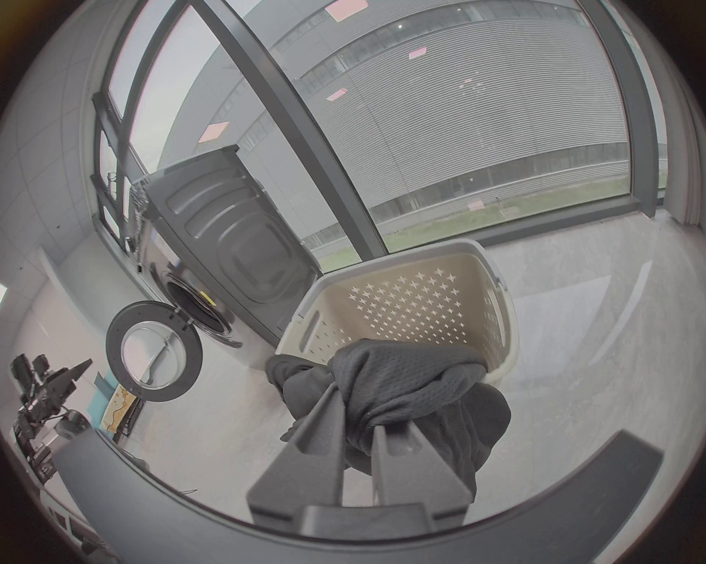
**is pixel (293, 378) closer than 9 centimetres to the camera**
no

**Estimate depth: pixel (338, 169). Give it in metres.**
about 0.75 metres

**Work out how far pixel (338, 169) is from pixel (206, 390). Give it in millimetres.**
about 1577 millimetres

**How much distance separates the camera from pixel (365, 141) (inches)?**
about 27 inches

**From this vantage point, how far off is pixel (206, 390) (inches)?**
about 39 inches

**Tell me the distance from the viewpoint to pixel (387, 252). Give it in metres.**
about 1.01 metres

